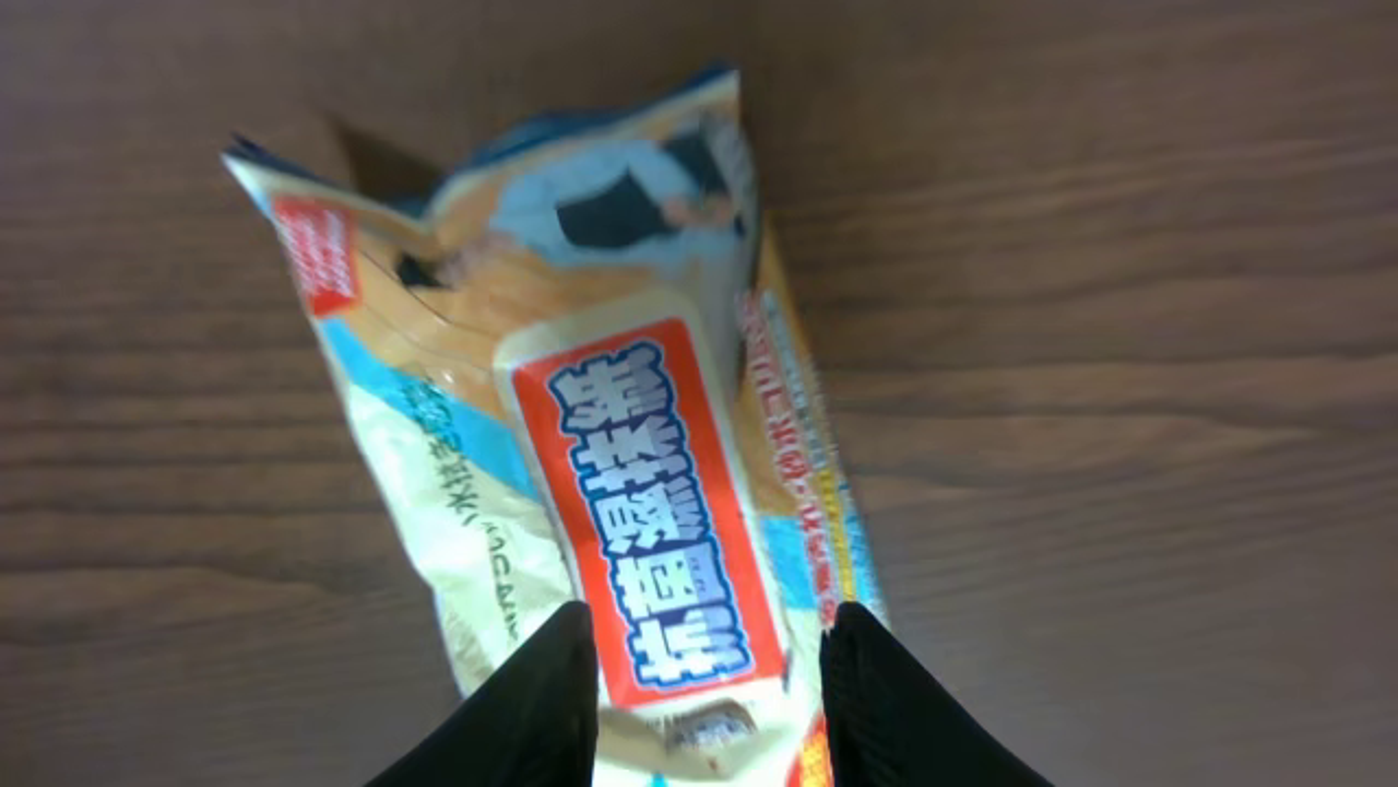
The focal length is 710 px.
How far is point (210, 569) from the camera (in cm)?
19.4
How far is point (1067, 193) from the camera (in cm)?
20.4
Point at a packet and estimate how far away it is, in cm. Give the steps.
Location: (551, 315)
Opposite edges: (387, 502), (815, 384)
Span in the image = sqrt((815 - 387)^2 + (502 - 384)^2) = 444 px
Actual span ≈ 10.3 cm
Depth = focal length * actual span / span in the image = 710 * 10.3 / 444 = 16.5 cm
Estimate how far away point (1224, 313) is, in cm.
20.4
